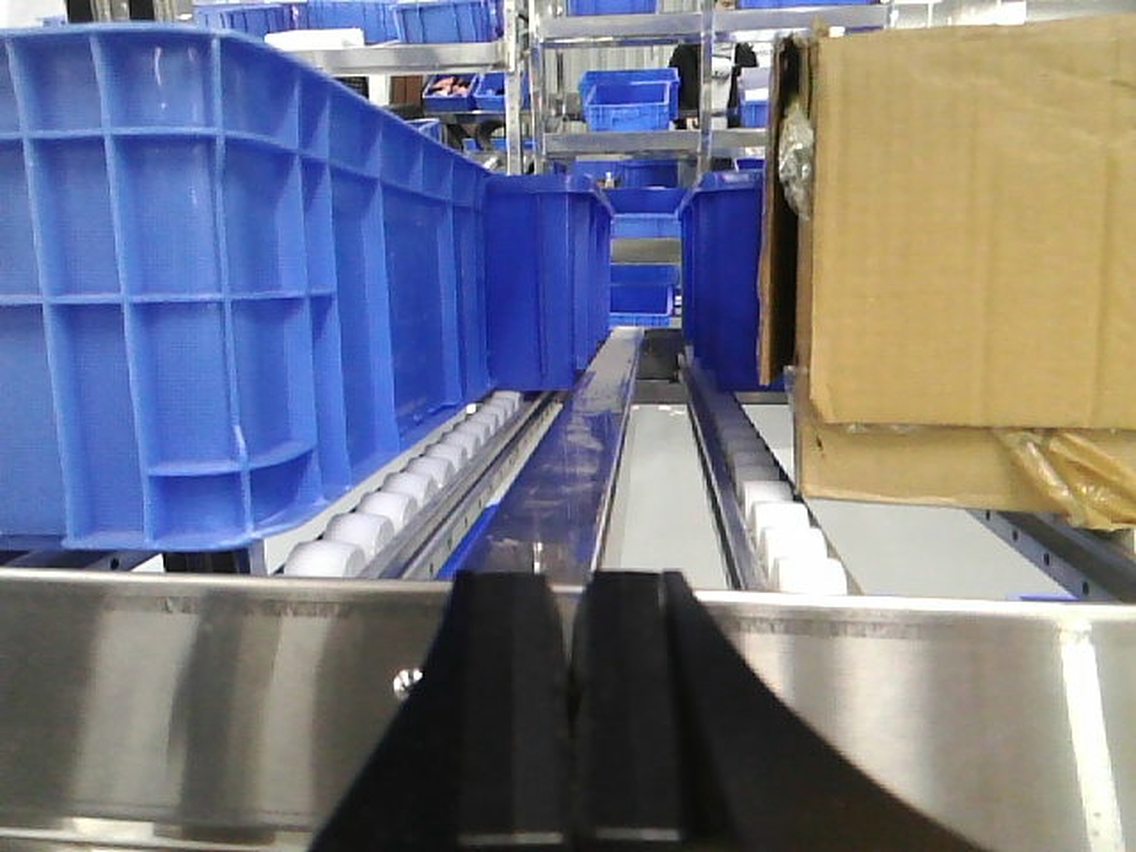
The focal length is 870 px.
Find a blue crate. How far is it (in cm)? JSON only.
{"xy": [213, 286], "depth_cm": 27.8}
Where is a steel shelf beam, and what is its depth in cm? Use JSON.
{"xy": [194, 693], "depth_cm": 21.8}
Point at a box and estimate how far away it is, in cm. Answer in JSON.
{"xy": [959, 229], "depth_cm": 34.4}
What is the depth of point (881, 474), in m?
0.372
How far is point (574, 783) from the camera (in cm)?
7.6
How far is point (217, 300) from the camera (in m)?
0.279
